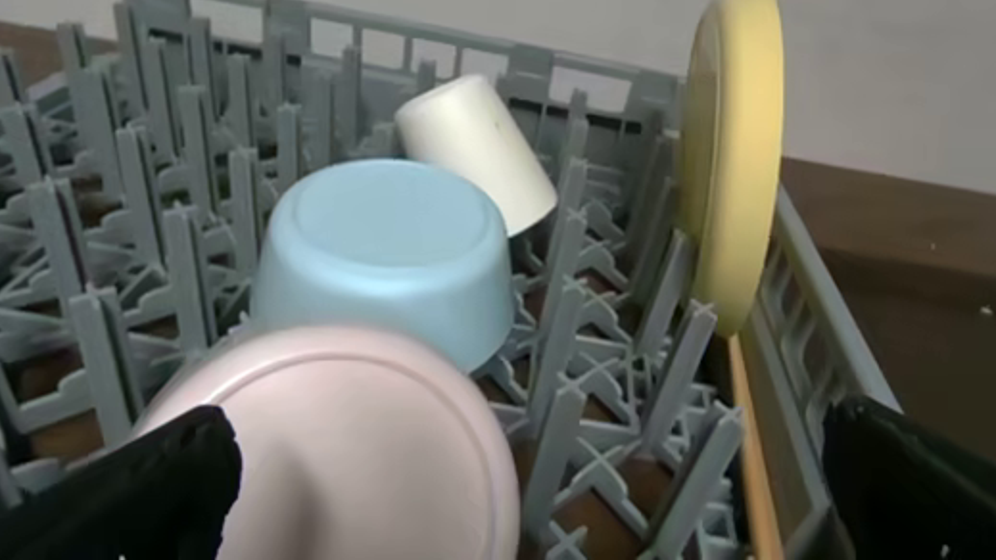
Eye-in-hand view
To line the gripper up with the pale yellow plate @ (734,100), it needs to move 8.5cm right.
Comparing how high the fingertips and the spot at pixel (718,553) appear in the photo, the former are higher.
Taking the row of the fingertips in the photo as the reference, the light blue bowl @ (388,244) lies above it.
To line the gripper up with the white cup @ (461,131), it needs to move 3.3cm left.
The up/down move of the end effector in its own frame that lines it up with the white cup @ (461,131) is 3.3cm down.
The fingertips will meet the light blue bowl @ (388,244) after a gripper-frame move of 5.2cm left, 4.5cm down and 14.3cm forward.
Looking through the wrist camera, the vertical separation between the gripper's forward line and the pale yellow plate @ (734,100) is 0.4cm up.
